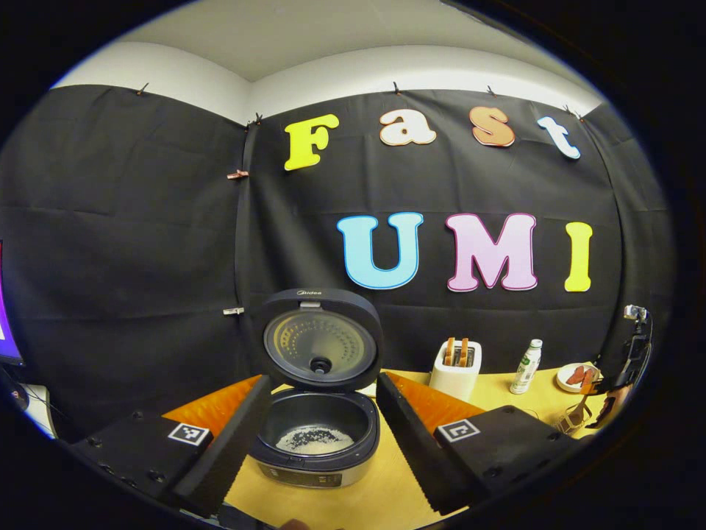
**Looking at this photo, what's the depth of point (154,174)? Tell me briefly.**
It's roughly 0.604 metres from the lens.

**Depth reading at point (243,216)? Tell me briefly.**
Its depth is about 1.044 metres.

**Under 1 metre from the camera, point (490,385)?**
Yes.

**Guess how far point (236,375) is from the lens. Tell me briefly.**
0.926 metres from the camera.

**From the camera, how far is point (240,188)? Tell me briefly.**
1.052 metres, roughly.

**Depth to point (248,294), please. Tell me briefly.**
1.038 metres from the camera.

